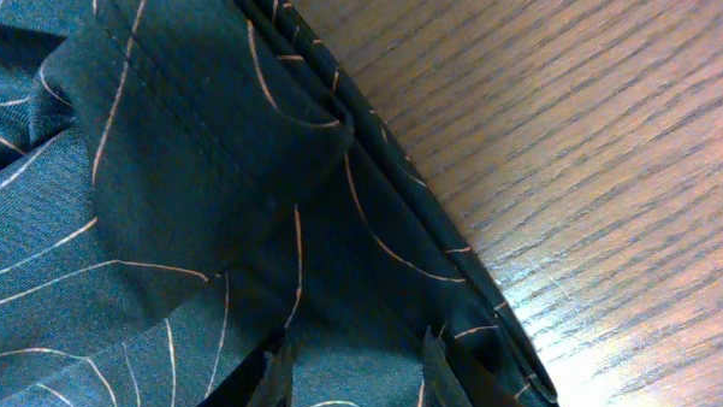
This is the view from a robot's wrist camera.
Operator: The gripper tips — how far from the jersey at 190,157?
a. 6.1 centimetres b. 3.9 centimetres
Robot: a.
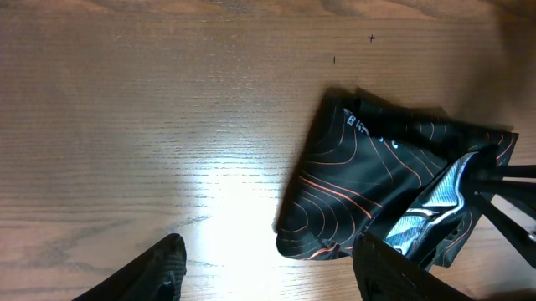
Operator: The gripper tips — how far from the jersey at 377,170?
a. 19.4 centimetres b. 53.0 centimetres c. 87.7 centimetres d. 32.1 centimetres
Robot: a.
